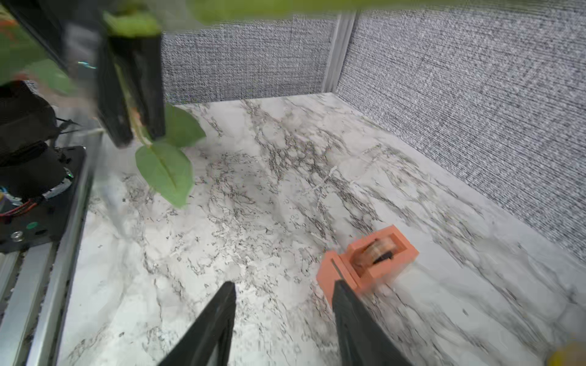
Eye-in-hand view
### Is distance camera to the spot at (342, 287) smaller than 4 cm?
No.

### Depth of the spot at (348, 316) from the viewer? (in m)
The depth is 0.075 m.

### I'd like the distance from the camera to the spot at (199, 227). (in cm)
Estimated at 30.8 cm.

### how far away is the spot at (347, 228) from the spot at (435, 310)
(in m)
Approximately 0.144 m.

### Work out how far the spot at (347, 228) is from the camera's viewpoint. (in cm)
Its depth is about 34.3 cm.

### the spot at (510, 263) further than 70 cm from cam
No.

